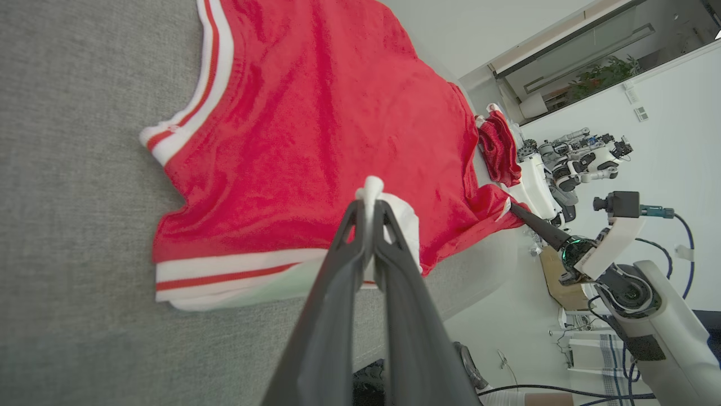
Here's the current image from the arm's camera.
Input: distance from camera to the spot at pixel column 265, row 167? Tell me briefly.
Output: It's about 16.4 centimeters away.
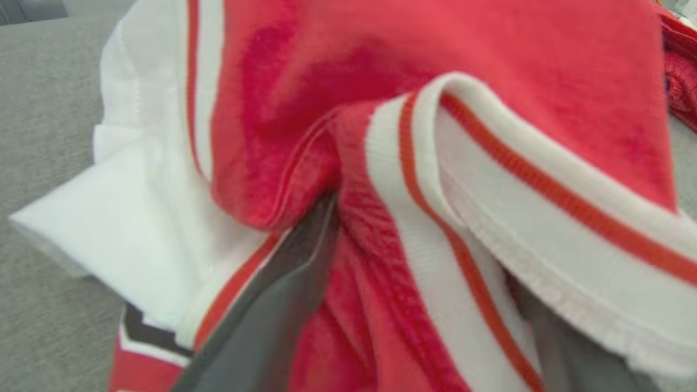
Input: distance from camera to the spot at pixel column 37, row 163? Tell me briefly.
Output: It's about 16.0 centimeters away.
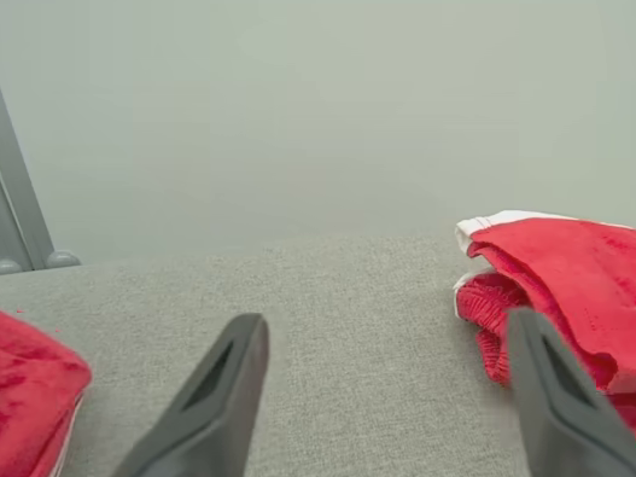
Input: distance from camera to the spot at pixel column 215, row 17? Tell me briefly.
Output: It's about 69.6 centimeters away.
